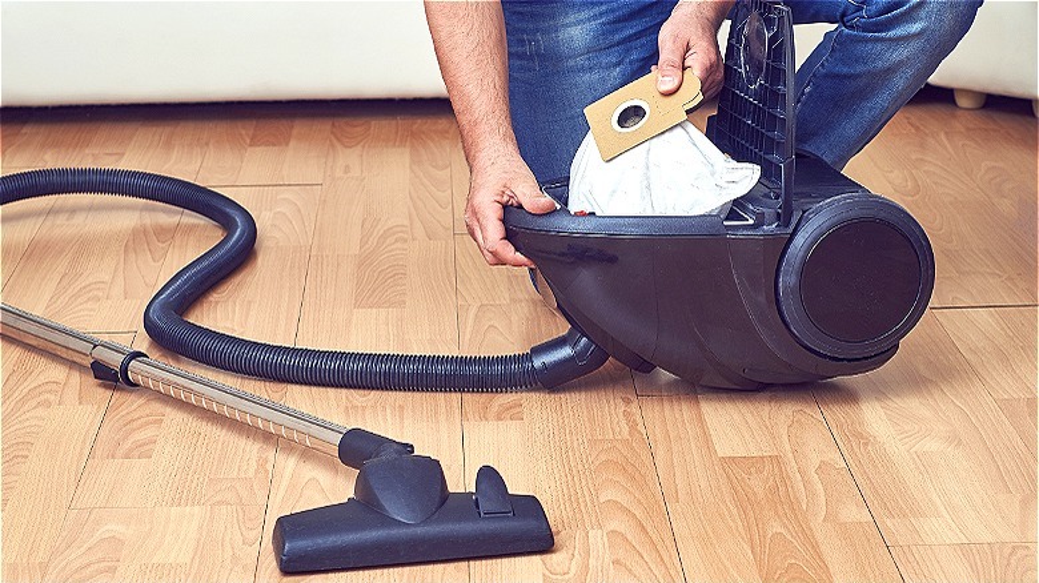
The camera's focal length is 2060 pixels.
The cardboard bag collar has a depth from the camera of 2.2m.
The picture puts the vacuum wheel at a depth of 2.1m.
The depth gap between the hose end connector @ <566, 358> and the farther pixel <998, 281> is 0.3m.
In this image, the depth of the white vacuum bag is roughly 2.2m.
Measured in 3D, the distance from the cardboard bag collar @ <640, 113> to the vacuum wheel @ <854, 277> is 0.3m.
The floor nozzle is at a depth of 2.0m.
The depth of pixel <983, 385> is 2.3m.
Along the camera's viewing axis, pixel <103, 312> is 2.5m out.
